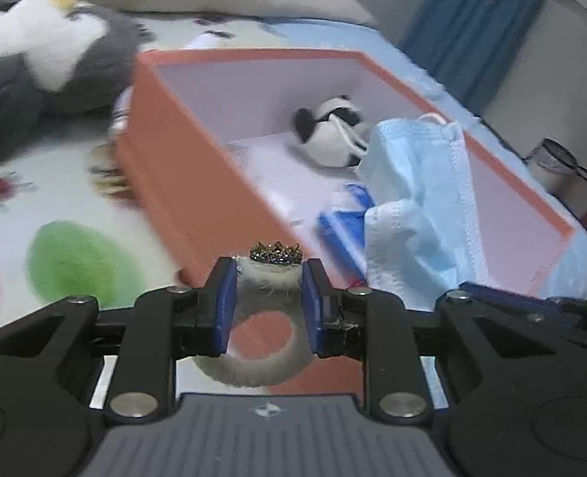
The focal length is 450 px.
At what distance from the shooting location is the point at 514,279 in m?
0.472

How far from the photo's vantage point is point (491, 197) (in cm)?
47.0

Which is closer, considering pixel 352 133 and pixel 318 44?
pixel 352 133

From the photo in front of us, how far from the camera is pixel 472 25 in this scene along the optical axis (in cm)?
208.1

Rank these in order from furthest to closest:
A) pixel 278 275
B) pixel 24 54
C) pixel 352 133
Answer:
pixel 352 133 → pixel 24 54 → pixel 278 275

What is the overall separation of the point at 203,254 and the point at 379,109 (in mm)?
319

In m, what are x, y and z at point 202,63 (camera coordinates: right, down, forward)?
(-0.084, -0.160, 0.393)

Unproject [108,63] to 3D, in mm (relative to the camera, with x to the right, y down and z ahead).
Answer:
(-174, -161, 381)

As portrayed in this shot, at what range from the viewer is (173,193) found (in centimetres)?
34.6

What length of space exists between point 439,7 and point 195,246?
2.478 metres

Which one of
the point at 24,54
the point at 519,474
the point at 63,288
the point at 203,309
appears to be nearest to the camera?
the point at 519,474

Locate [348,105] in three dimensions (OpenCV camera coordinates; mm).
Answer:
(69, -163, 543)

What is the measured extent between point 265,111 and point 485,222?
28.0cm

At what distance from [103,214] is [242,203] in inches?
6.20

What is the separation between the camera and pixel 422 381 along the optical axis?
72mm

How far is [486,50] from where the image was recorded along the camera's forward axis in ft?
6.926

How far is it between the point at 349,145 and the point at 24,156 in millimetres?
350

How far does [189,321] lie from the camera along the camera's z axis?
0.333 ft

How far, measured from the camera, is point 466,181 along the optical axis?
0.230m

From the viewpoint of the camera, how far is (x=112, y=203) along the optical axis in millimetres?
383

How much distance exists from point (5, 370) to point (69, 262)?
11.32 inches

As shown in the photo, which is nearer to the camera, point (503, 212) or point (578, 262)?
point (503, 212)

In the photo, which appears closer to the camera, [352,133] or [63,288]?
[63,288]
